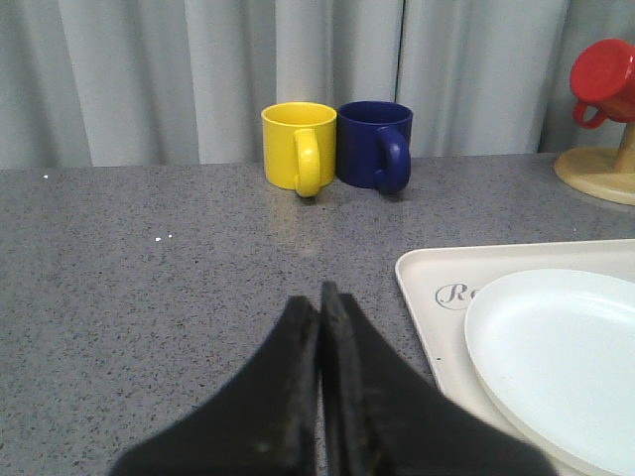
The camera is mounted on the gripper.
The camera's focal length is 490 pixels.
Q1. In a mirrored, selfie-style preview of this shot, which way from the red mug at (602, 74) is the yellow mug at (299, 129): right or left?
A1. right

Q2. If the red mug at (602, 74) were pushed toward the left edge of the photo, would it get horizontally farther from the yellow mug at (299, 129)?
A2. no

